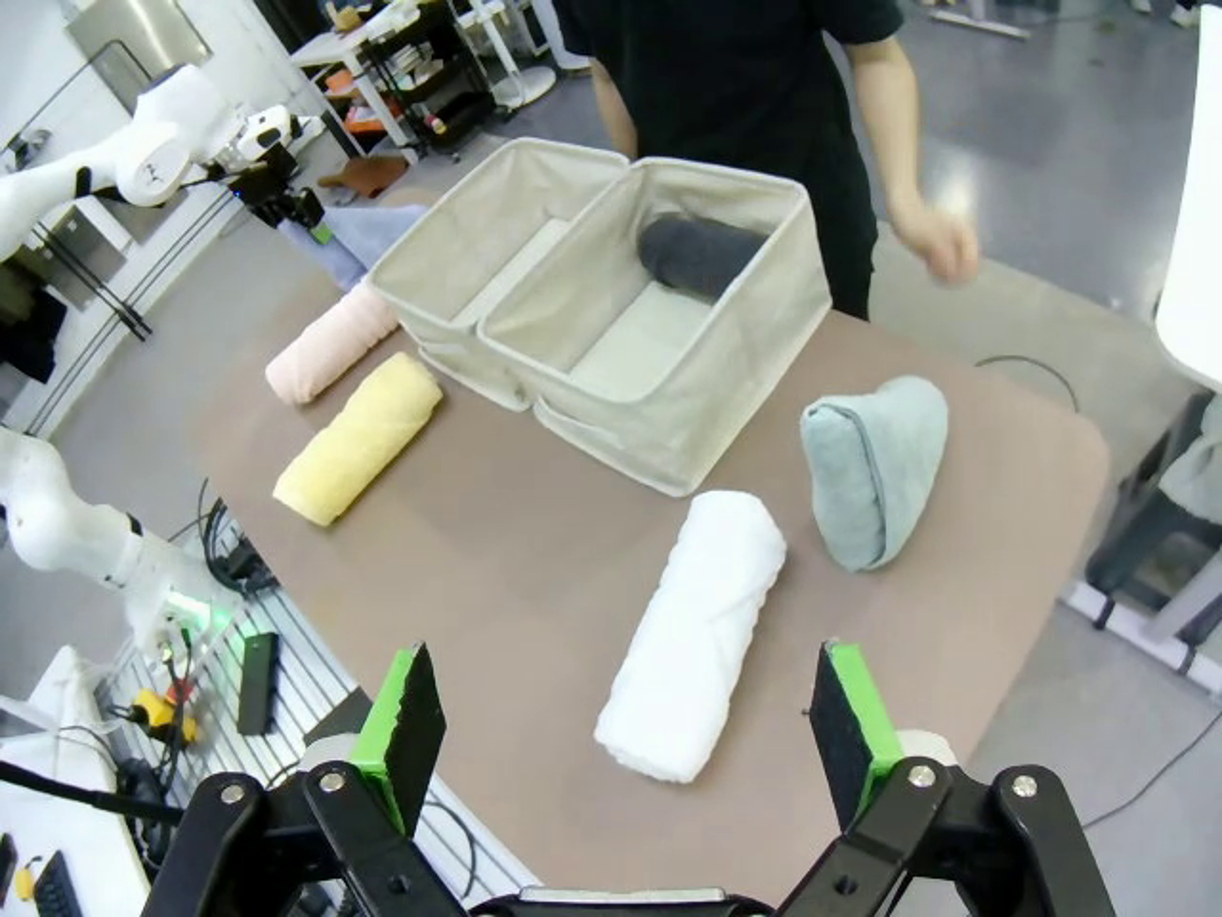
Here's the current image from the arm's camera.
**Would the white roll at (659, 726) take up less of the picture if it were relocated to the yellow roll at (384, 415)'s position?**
Yes

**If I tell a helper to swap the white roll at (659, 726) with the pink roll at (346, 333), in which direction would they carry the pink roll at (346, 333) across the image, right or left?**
Right

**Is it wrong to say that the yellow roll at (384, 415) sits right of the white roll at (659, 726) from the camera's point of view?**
Yes

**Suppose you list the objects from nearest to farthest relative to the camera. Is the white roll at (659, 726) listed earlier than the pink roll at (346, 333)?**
Yes

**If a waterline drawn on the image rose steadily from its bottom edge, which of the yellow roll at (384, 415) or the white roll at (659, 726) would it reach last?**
The yellow roll

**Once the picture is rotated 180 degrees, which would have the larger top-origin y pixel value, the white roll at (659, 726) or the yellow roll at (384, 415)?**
The yellow roll

